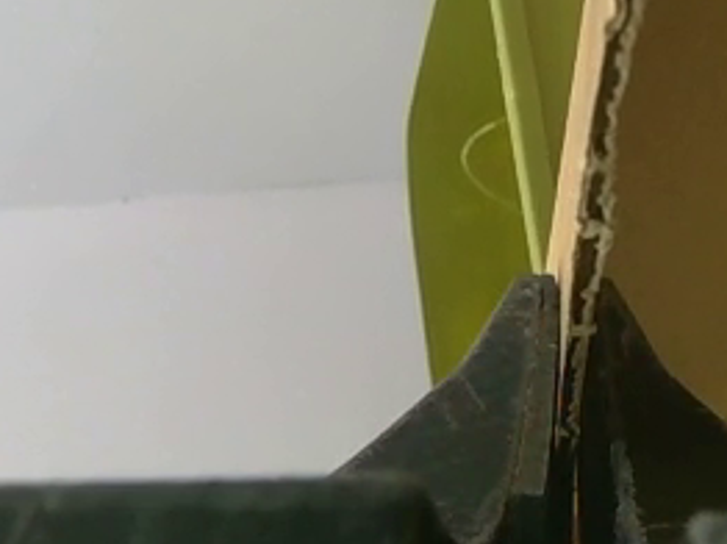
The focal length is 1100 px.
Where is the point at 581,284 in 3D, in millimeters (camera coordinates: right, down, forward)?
(25, 1, 123)

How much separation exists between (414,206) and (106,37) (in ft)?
0.79

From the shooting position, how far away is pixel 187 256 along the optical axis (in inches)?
38.27

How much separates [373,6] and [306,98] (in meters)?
0.12

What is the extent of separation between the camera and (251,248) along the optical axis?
3.202 feet

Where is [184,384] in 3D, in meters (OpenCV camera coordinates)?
(-0.138, 0.088, 0.925)

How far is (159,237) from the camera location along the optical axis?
97.9 cm

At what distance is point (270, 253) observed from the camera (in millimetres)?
975

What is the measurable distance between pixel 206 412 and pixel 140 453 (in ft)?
0.19

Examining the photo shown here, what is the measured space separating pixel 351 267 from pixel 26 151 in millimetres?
273

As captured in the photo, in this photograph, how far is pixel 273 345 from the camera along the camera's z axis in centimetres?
94.0

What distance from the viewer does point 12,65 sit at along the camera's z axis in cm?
80.6

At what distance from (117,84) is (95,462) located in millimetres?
287

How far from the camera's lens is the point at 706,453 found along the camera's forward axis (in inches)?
3.36

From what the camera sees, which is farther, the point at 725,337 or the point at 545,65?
the point at 545,65

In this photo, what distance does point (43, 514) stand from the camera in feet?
0.12

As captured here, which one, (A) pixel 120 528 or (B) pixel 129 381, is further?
(B) pixel 129 381

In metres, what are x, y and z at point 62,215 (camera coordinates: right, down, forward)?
(-0.249, -0.050, 0.984)

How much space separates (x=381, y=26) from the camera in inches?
31.63

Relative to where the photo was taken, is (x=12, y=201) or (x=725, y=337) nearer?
(x=725, y=337)

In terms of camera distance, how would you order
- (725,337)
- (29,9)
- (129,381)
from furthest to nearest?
(129,381)
(29,9)
(725,337)

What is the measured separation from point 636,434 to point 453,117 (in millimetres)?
645

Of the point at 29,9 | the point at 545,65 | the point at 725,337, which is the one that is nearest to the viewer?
the point at 725,337
